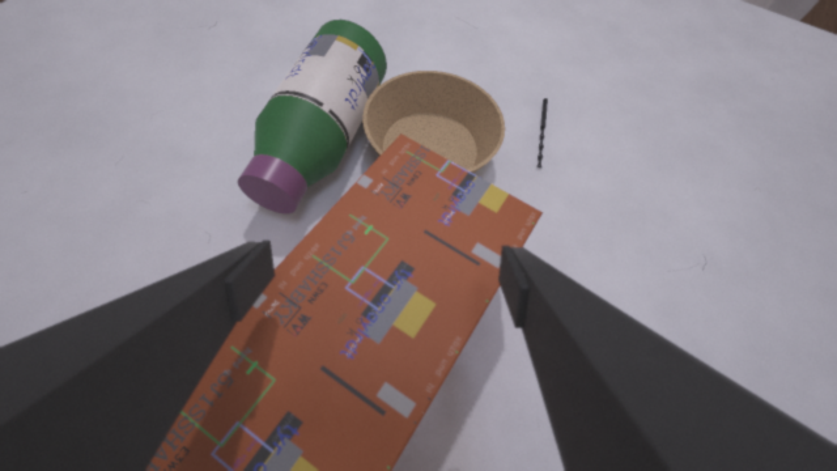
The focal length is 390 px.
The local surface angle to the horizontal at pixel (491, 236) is 0°.
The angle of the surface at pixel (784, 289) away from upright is 90°.
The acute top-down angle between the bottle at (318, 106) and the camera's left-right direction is 73°.
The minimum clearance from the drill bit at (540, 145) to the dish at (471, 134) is 34 millimetres.
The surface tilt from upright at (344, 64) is 63°.
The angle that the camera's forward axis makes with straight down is 29°.
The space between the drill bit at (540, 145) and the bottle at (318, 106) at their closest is 106 millimetres.
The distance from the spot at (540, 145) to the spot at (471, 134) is 45 millimetres.
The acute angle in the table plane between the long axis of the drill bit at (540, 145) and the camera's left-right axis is 78°.
